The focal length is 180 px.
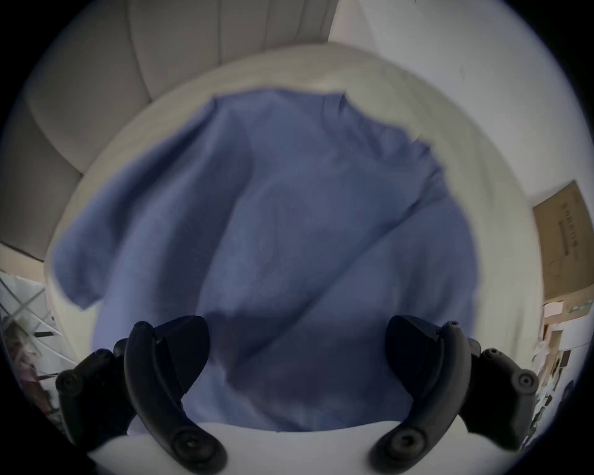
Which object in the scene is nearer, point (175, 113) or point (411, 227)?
point (411, 227)

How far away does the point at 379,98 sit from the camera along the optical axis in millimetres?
198

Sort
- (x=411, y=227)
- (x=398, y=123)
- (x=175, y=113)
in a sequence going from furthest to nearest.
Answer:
(x=398, y=123) > (x=175, y=113) > (x=411, y=227)

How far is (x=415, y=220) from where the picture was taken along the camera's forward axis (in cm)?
13.3

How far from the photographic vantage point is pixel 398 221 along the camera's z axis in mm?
133

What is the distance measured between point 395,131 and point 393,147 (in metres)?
0.04

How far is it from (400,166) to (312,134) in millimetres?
95

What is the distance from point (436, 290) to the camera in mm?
112

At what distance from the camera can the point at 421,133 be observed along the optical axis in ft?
0.59

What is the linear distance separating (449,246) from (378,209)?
0.09 m

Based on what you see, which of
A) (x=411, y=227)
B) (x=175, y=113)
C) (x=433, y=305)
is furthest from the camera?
(x=175, y=113)

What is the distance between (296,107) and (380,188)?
0.13 m

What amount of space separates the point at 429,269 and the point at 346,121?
17.0cm

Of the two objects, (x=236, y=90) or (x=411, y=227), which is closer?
(x=411, y=227)

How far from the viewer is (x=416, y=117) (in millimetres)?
198

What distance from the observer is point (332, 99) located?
17.6 centimetres

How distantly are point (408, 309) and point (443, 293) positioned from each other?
42 mm

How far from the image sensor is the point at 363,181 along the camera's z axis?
13.9 cm

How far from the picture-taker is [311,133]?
150mm

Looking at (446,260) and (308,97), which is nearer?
(446,260)

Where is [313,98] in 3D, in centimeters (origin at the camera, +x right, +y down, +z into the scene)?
(2.0, -17.4, 17.3)

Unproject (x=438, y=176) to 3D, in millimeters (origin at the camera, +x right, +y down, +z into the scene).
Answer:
(166, -73, 155)

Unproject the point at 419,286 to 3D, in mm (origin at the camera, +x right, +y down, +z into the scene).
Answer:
(96, 38, 114)
